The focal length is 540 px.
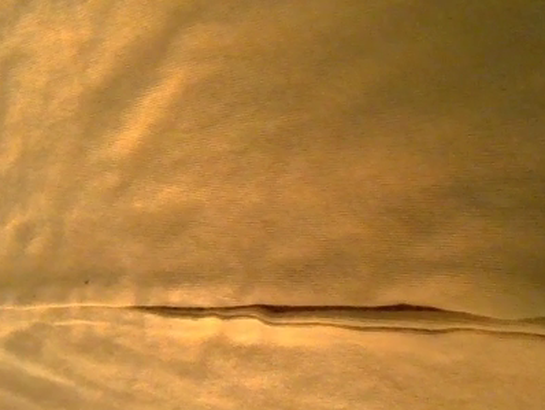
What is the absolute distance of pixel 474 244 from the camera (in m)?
0.108

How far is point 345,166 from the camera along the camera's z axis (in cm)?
11.9

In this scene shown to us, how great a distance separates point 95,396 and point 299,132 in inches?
6.26

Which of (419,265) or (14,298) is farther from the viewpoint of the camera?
(14,298)

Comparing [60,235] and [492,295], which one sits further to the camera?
[60,235]

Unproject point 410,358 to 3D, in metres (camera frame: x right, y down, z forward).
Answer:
(0.034, 0.038, 0.127)

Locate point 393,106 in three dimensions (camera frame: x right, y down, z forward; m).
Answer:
(0.025, -0.020, 0.108)

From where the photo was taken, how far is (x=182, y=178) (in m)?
0.148

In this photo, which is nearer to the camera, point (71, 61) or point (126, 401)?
point (71, 61)

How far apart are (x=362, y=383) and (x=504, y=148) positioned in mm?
74

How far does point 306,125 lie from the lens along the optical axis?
121 millimetres

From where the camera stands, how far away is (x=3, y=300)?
0.762ft

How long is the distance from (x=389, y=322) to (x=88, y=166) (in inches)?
4.03

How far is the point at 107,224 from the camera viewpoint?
0.571ft

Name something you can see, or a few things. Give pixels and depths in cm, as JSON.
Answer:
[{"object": "flat cloth", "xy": [334, 157], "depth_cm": 12.0}]

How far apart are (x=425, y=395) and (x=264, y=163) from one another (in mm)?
70

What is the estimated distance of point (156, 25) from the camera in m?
0.135

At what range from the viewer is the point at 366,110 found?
112 mm
